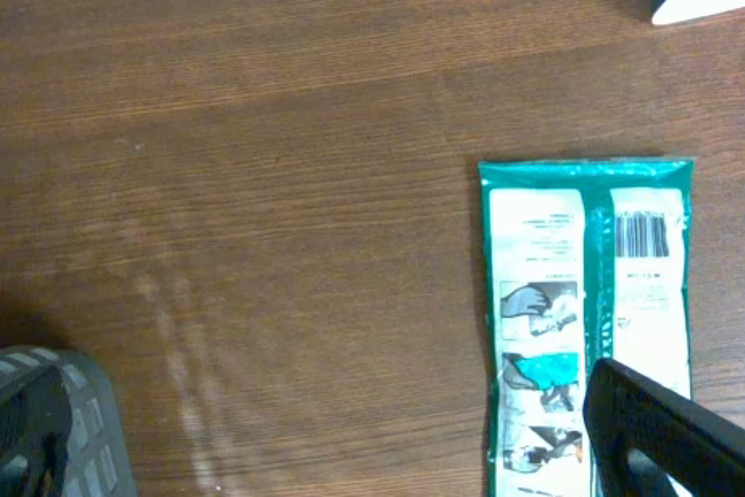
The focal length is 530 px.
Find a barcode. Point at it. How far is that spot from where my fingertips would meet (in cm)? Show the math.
Where the fingertips would meet: pixel (326, 393), depth ≈ 9.5 cm
Barcode: pixel (639, 225), depth ≈ 34.7 cm
Ahead = object depth - fingertip depth = 34.7 - 9.5 = 25.2 cm
Right of the fingertips ≈ 20.6 cm
Down from the fingertips ≈ -2.2 cm
Total distance = √(ahead² + right² + down²) = √(25.2² + 20.6² + (-2.2)²) = 32.6 cm
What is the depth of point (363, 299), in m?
0.374
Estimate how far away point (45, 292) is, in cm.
39.1
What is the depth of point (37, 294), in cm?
39.1
